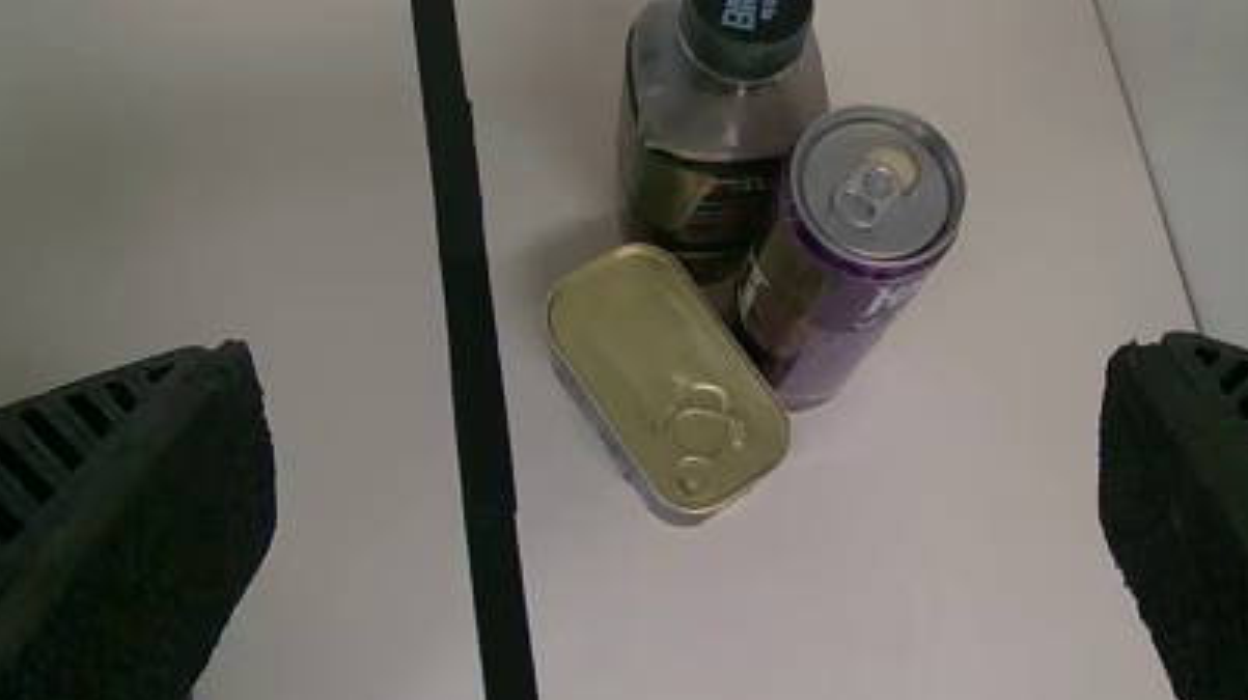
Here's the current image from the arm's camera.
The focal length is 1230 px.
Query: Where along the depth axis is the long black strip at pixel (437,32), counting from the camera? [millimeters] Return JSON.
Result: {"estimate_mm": 532}
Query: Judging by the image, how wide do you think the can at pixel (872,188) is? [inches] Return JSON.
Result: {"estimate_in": 2.0}
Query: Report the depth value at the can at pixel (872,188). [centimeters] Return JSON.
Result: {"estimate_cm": 36.8}
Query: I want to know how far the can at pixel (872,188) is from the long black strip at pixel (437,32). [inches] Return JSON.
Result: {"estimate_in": 10.0}
